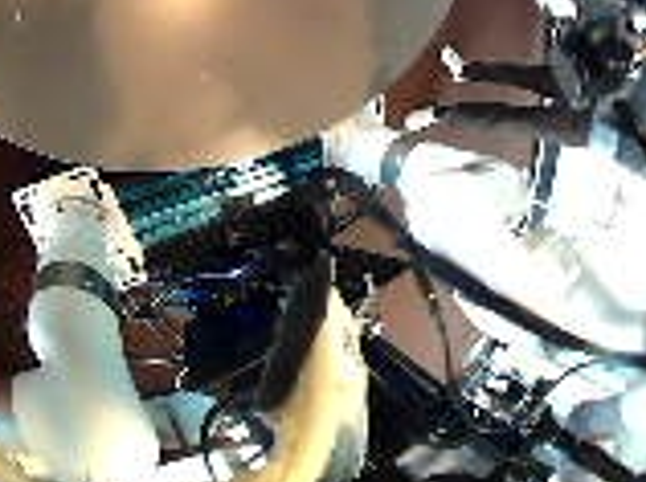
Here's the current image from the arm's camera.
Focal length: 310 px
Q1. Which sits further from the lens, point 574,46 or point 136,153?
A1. point 136,153

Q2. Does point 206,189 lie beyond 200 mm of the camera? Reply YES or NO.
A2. YES.

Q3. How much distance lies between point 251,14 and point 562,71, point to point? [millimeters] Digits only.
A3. 329

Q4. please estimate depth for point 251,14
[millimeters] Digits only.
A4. 280

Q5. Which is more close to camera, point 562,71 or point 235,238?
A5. point 562,71

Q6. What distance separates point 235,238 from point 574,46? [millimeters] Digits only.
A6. 474

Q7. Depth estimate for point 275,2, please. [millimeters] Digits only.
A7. 283

